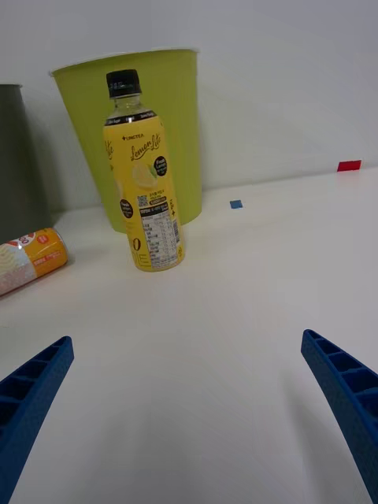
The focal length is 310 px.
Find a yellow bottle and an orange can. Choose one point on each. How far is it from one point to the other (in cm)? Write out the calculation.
Yellow bottle: at (135, 146), depth ≈ 29.3 cm
Orange can: at (31, 256), depth ≈ 36.3 cm
Gap in the image plane ≈ 17.1 cm
Depth gap = 36.3 - 29.3 = 7.0 cm
Distance = √(gap in the image plane² + depth gap²) = √(17.1² + 7.0²) = 18.5 cm
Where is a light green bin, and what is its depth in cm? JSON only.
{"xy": [169, 84], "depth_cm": 37.7}
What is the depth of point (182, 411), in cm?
19.9
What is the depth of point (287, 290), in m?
0.296
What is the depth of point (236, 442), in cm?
17.6
